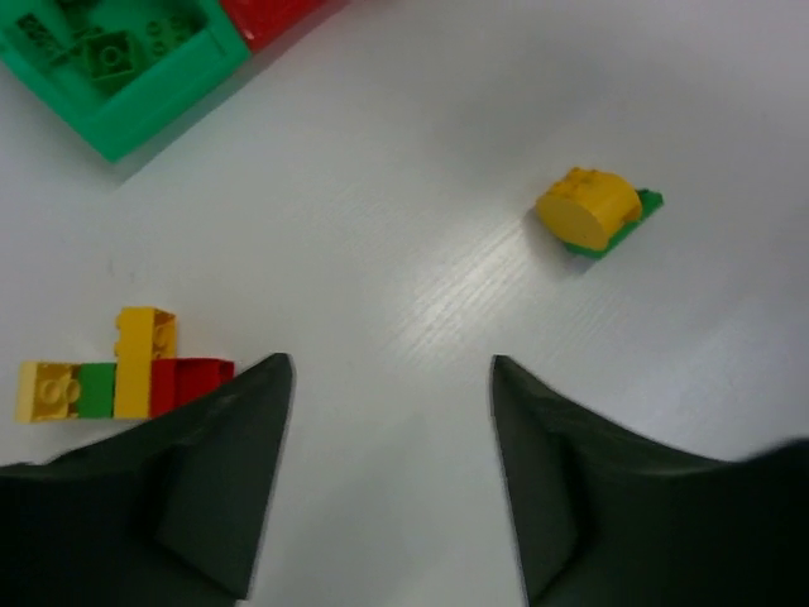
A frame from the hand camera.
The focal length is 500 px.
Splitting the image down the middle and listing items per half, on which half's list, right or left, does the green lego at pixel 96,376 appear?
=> left
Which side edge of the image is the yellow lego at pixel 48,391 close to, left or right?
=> left
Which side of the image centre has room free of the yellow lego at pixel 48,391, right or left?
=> right
